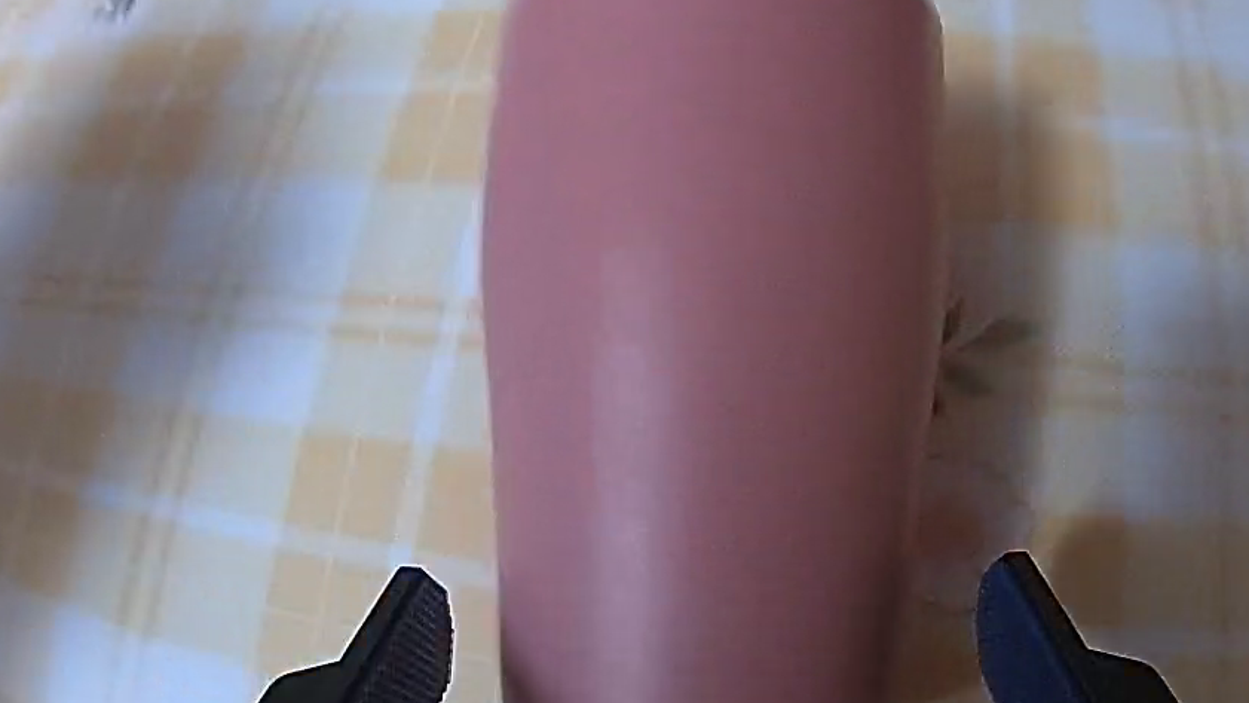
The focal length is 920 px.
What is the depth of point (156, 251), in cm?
19.0
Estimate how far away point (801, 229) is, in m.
0.109
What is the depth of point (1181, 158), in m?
0.171
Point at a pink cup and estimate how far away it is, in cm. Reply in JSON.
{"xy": [707, 351], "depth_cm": 10.7}
